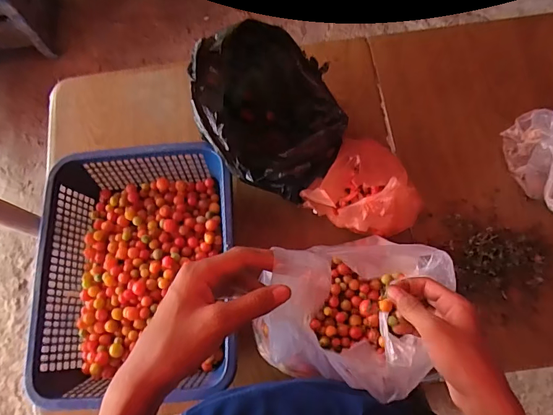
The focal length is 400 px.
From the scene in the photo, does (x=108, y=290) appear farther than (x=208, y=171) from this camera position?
No

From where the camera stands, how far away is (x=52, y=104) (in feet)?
2.55

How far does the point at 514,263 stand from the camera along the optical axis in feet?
1.93

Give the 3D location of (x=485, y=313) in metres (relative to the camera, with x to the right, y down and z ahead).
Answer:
(0.312, 0.157, 0.603)

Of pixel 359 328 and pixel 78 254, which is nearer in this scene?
pixel 359 328

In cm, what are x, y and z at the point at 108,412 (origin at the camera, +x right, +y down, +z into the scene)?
(-11.1, 13.6, 26.8)

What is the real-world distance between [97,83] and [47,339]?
0.46 m

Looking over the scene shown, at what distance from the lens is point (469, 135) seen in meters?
0.69

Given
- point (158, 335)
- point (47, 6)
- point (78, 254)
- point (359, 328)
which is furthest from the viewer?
point (47, 6)

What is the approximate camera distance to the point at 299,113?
27.38 inches

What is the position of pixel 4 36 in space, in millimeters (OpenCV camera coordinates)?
(-1120, -701, 1660)

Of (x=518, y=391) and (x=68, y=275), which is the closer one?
(x=68, y=275)

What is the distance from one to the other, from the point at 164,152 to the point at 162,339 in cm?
40.2

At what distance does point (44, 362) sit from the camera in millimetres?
544

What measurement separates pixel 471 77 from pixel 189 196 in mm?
542

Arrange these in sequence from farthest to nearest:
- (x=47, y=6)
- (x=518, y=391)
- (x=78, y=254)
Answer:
(x=47, y=6) > (x=518, y=391) > (x=78, y=254)

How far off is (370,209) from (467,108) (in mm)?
345

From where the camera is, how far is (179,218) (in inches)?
25.33

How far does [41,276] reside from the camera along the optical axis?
0.56 metres

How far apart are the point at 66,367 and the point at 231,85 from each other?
489mm

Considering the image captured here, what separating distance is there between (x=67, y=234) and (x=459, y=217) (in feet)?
2.02

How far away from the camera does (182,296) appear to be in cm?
29.3

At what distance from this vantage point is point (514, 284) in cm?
61.3
